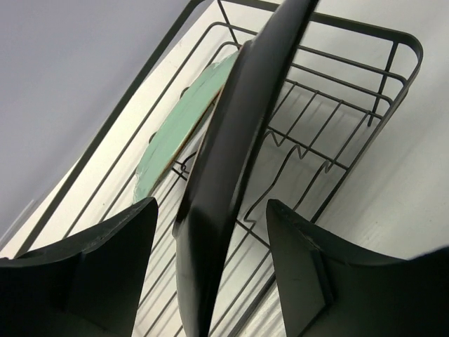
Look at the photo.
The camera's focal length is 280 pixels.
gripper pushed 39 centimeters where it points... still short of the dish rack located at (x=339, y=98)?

nope

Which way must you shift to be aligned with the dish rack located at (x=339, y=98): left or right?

right

